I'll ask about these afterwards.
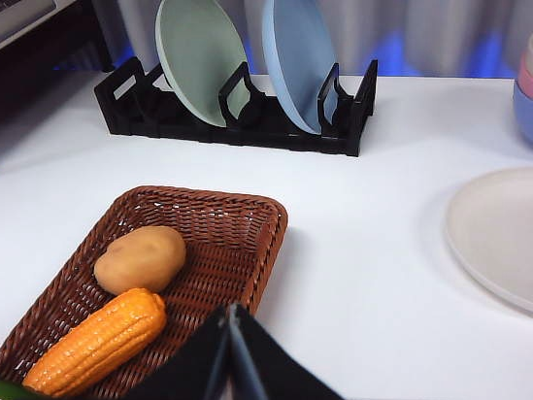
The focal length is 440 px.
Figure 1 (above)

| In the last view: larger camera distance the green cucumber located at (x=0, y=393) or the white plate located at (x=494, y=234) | white plate |
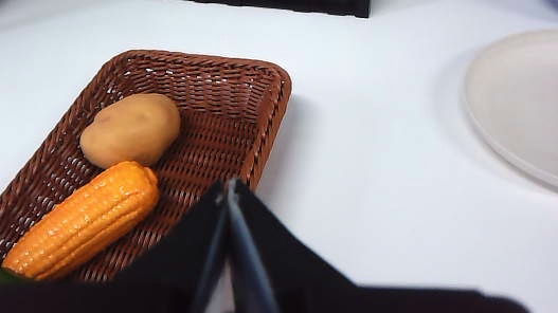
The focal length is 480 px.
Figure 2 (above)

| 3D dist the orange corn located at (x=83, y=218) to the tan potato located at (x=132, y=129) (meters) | 0.081 |
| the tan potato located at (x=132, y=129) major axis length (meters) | 0.085 |
